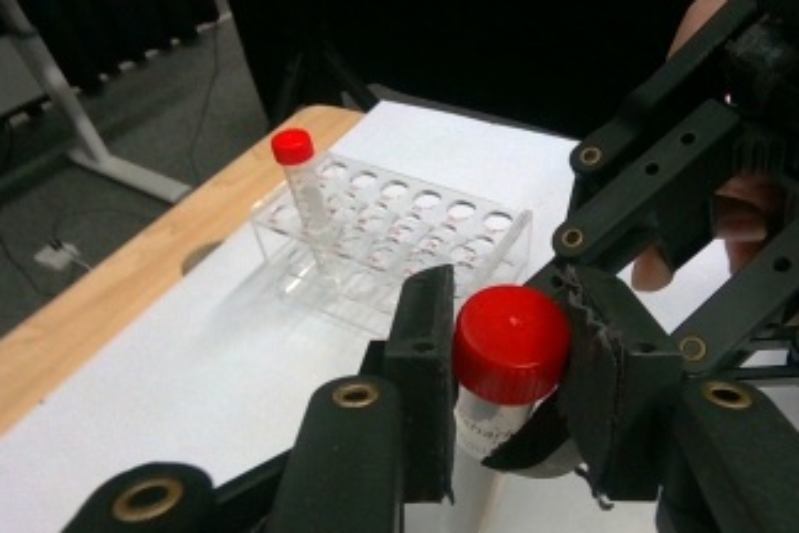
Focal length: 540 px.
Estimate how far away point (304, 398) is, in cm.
32.0
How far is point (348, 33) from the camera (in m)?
1.371
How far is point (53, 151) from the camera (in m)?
1.715
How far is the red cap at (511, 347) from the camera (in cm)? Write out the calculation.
Actual size ≈ 2.1 cm
Opposite edges: (511, 287), (511, 403)
Apparent size = 403 − 287 = 116 px
Depth = focal length × actual size ÷ apparent size = 540 × 2.1 ÷ 116 = 9.8 cm
